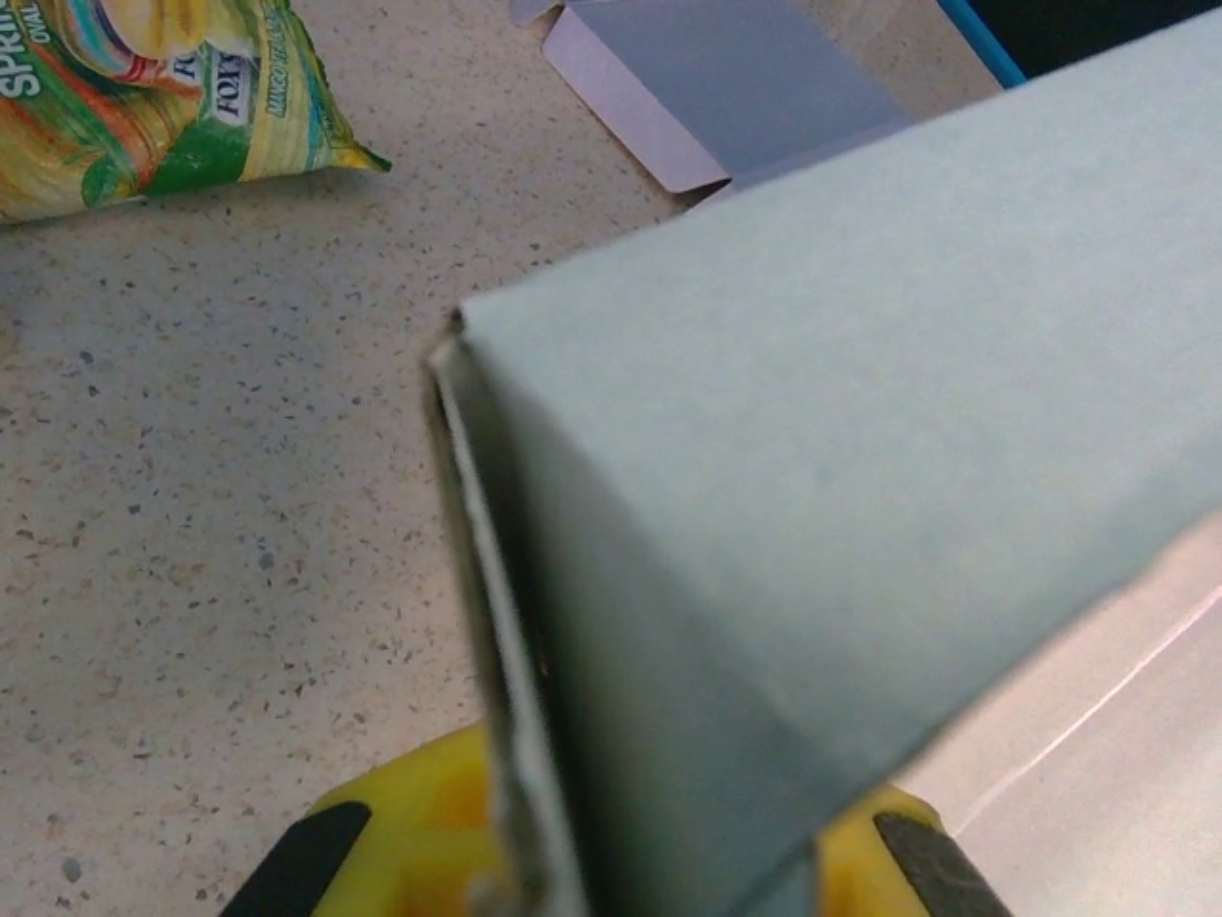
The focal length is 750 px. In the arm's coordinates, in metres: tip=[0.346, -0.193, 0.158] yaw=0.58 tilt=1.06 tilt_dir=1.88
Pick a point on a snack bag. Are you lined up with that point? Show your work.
Snack bag: at (128, 96)
Spot straight below the gripper: (402, 812)
Offset right in the picture ≈ -0.124 m
Offset up in the picture ≈ 0.198 m
Picture right, in the arm's axes = (cos(yaw), sin(yaw)) = (cos(0.58), sin(0.58)) = (0.836, 0.548)
Picture up, in the arm's axes = (-sin(yaw), cos(yaw)) = (-0.548, 0.836)
Move = offset right · picture right + offset up · picture up = -0.124 · (0.836, 0.548) + 0.198 · (-0.548, 0.836) = (-0.212, 0.098) m
New position = tip + move = (0.346, -0.193) + (-0.212, 0.098) = (0.134, -0.095) m
Distance to move = √((-0.212)² + 0.098²) = 0.234 m
Lined up (within 0.02 m)? 0.234 ≥ 0.02, so no
